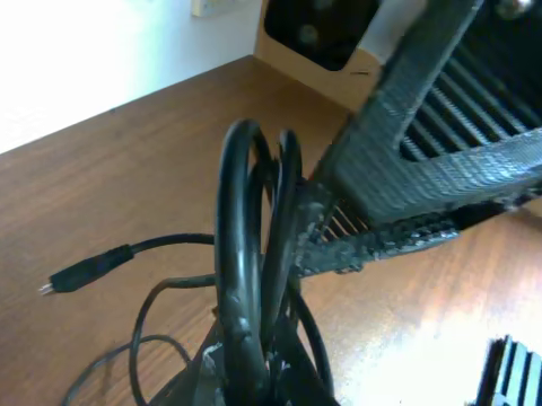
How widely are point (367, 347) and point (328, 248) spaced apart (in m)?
0.40

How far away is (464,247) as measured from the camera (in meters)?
0.63

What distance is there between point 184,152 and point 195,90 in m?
0.21

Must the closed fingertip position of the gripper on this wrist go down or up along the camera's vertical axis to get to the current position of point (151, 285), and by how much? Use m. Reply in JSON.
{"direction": "down", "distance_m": 0.072}

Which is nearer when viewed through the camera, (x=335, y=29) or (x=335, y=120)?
(x=335, y=29)

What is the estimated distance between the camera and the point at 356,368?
44.7cm

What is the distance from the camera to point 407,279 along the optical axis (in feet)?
1.83

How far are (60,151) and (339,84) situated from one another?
1.971ft

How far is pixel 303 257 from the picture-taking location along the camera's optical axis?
0.12 m

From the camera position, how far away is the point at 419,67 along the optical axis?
8.1 centimetres

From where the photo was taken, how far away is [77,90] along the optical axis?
0.61 meters

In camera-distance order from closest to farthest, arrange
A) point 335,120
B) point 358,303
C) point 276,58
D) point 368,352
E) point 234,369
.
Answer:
point 234,369
point 368,352
point 358,303
point 335,120
point 276,58

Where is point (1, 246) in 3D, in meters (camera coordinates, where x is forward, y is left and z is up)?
(0.454, 0.344, -0.055)

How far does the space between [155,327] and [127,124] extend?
0.40m

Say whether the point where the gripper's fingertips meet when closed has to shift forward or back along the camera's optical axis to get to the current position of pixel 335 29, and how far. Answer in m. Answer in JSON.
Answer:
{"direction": "forward", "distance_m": 0.056}

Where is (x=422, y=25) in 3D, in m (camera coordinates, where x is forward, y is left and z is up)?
(0.081, -0.033, 0.039)

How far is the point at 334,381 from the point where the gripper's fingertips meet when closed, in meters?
0.39

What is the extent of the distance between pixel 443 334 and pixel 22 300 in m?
0.54

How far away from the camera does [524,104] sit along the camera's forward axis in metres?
0.08

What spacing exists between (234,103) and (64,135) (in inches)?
13.27

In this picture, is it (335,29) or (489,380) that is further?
(489,380)

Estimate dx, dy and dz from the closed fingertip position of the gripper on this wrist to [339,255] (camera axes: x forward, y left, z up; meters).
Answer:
(0.031, -0.027, 0.016)

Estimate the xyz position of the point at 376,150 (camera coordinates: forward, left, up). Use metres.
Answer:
(0.075, -0.021, 0.011)

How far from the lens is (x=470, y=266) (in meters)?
0.60

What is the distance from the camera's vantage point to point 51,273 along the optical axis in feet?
1.46

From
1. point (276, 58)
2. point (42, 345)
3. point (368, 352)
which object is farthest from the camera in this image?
point (276, 58)

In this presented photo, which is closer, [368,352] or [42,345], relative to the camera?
[42,345]
